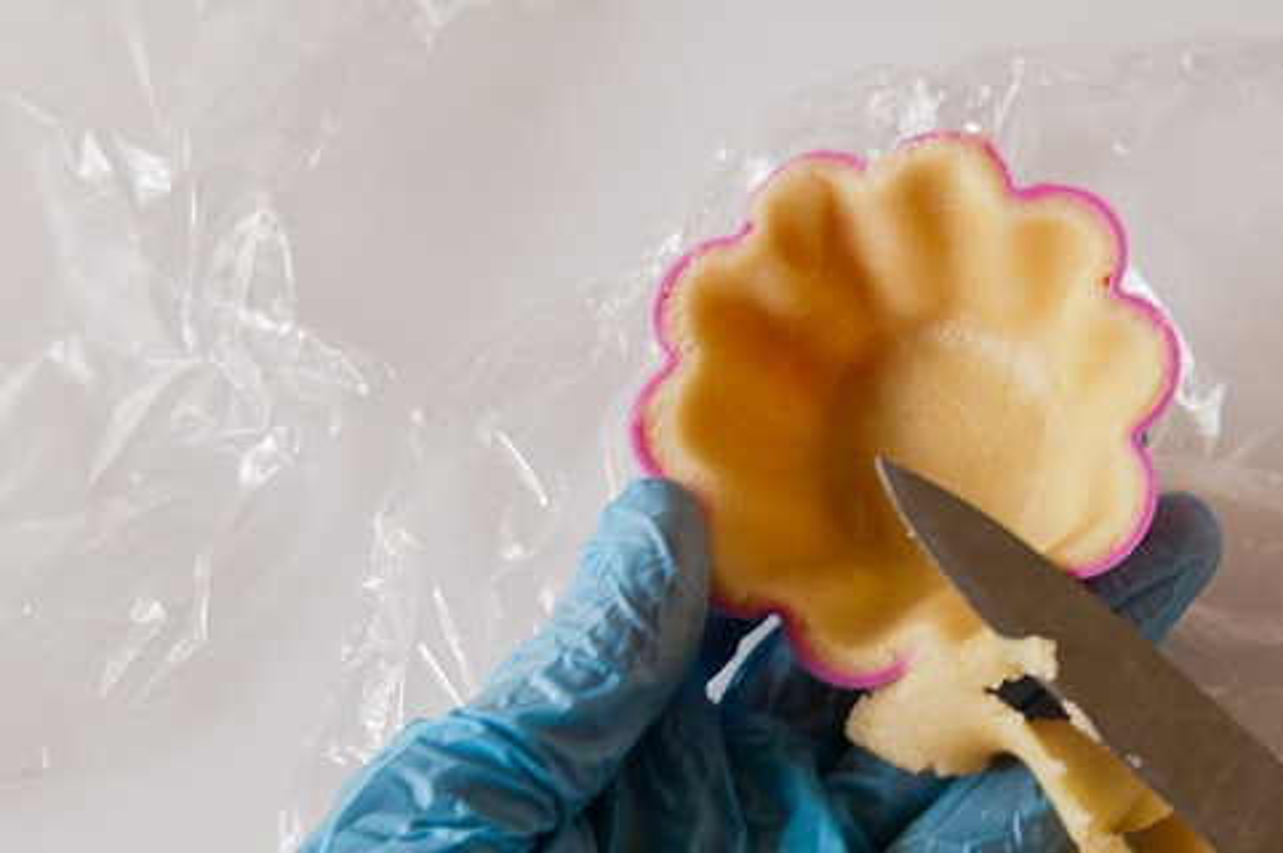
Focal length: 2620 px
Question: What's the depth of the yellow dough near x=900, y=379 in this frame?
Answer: 36.7 cm

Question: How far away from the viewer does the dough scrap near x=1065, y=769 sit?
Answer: 33.4 cm

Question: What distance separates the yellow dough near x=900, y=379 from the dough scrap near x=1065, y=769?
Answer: 6.4 cm

